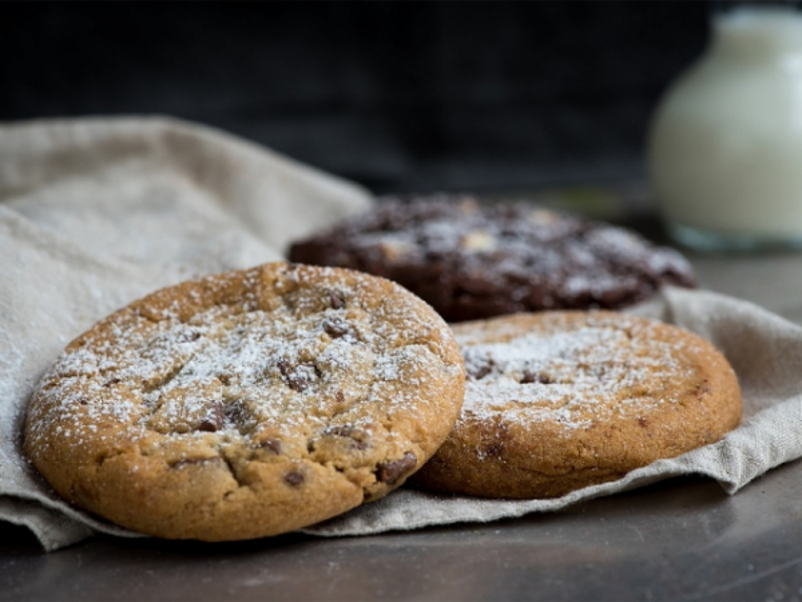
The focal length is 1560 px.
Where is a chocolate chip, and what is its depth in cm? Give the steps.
Position in the image: (198, 462)
Edge pixels: (170, 464), (223, 460)
Apparent size = sqrt((223 - 170)^2 + (464 - 460)^2) = 53 px
Real size ≈ 1.0 cm
Depth = focal length * real size / apparent size = 1560 * 1.0 / 53 = 29.4 cm
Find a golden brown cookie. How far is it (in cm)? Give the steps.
Position in the image: (246, 404)
Edge pixels: (26, 444), (459, 364)
Apparent size = sqrt((459 - 26)^2 + (444 - 364)^2) = 440 px
Real size ≈ 9.0 cm
Depth = focal length * real size / apparent size = 1560 * 9.0 / 440 = 31.9 cm
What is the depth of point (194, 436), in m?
0.310
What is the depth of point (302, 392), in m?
0.320
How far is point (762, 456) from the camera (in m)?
0.332
